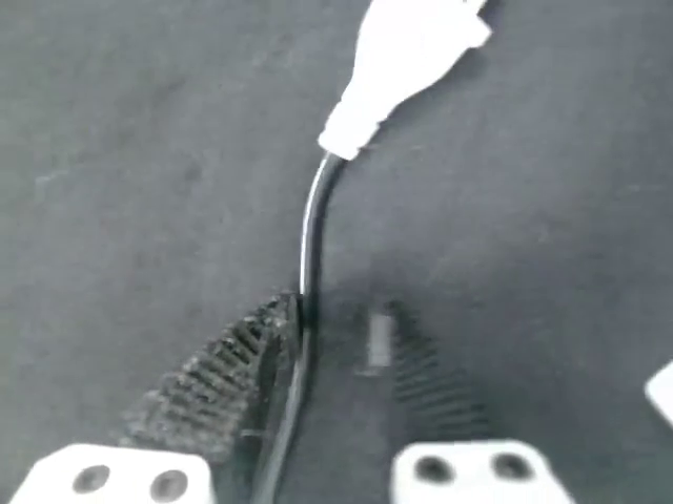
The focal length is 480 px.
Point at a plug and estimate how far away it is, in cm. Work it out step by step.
Position in the image: (412, 41)
Edges: (361, 25), (419, 91)
Apparent span = √((419 − 361)² + (91 − 25)²) = 88 px
True span ≈ 1.8 cm
Distance = focal length × true span / apparent span = 480 × 1.8 / 88 = 9.8 cm
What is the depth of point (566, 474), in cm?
11.6
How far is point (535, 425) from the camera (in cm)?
11.4
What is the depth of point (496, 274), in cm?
10.8
